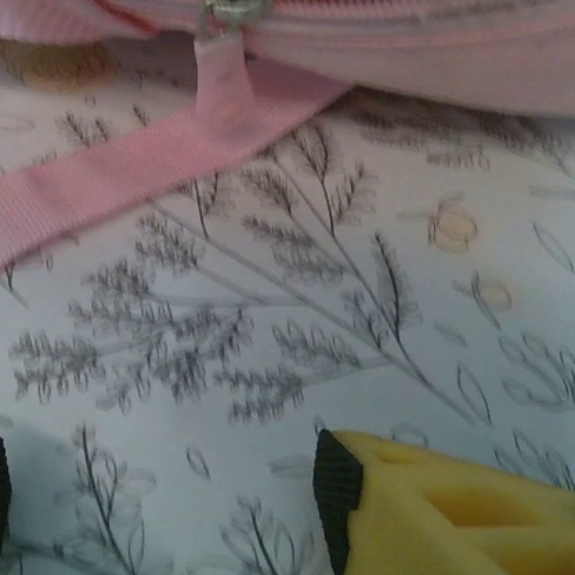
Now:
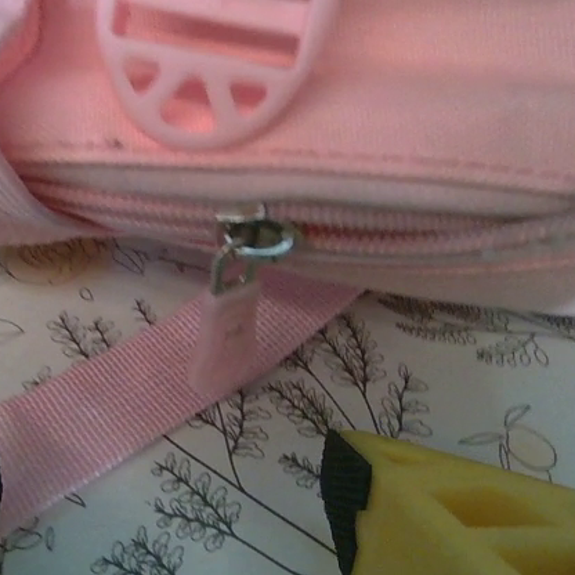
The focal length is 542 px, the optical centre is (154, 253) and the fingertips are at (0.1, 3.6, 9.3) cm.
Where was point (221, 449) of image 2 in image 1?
[195, 213]
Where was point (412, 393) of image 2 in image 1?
[364, 183]
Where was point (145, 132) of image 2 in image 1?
out of view
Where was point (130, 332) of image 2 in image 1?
[127, 130]
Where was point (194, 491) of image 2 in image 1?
[168, 239]
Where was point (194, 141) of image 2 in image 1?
out of view
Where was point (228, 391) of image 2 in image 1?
[205, 174]
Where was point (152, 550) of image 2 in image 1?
[130, 275]
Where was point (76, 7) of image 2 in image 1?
out of view
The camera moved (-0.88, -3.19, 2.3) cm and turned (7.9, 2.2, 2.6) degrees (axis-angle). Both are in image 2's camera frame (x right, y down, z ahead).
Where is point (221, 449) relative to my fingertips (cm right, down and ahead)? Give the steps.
Same point in image 1: (195, 213)
Lens distortion: small
Without the rotation = (195, 213) rotated by (-7.9, -2.2, -2.6) degrees = (174, 286)
Parallax in y = 286 - 449 = -163 px
Pixels from centre = 286 - 253 = 33 px
Depth = (focal length * move down - pixels from centre * move ahead) / parallax = (542 * (-3.19) - 33 * 2.3) / (-163) = (-1728.98 - 75.9) / (-163) = -1804.88 / (-163) = 11.1 cm
Right of the camera = (x - centre x) * depth / focal length = (221 - 154) * 11.1 / 542 = 1.4 cm
Down from the camera = (y - centre y) * depth / focal length = (449 - 253) * 11.1 / 542 = 4.0 cm
From the fingertips = (right, down, depth) - fingertips = (1.4, 4.0, 11.1) - (0.1, 3.6, 9.3) = (1.3, 0.4, 1.8) cm
Would the fingertips close on that exact spot? maybe
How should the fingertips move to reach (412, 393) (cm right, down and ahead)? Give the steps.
Same point in image 1: (364, 183)
Lens distortion: small
Without the rotation = (364, 183) rotated by (-7.9, -2.2, -2.6) degrees = (337, 250)
Parallax in y = 250 - 393 = -143 px
Pixels from centre = 250 - 253 = -3 px
Depth = (focal length * move down - pixels from centre * move ahead) / parallax = (542 * (-3.19) - (-3) * 2.3) / (-143) = (-1728.98 - (-6.9)) / (-143) = -1722.08 / (-143) = 12.0 cm
Right of the camera = (x - centre x) * depth / focal length = (412 - 154) * 12.0 / 542 = 5.7 cm
Down from the camera = (y - centre y) * depth / focal length = (393 - 253) * 12.0 / 542 = 3.1 cm
From the fingertips = (right, down, depth) - fingertips = (5.7, 3.1, 12.0) - (0.1, 3.6, 9.3) = (5.6, -0.5, 2.7) cm
Would the fingertips close on that exact spot? no
